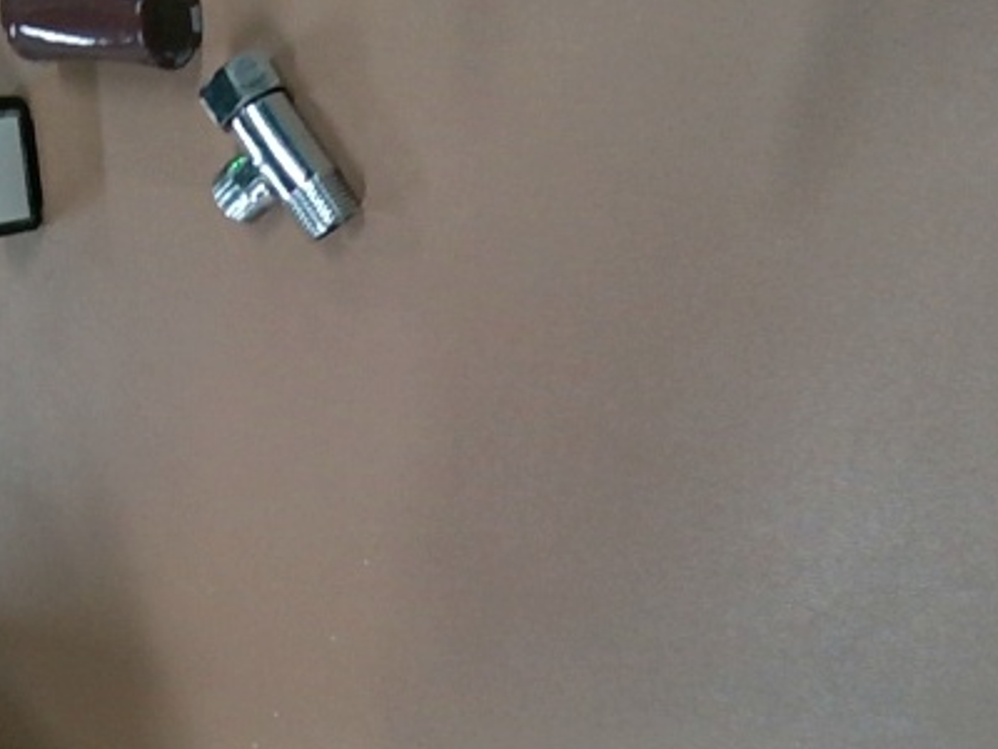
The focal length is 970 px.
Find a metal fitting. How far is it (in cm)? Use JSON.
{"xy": [283, 168], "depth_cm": 29.7}
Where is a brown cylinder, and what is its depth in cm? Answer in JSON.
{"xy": [61, 18], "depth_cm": 30.6}
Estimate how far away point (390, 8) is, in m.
0.282
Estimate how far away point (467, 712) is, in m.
0.372
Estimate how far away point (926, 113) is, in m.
0.230
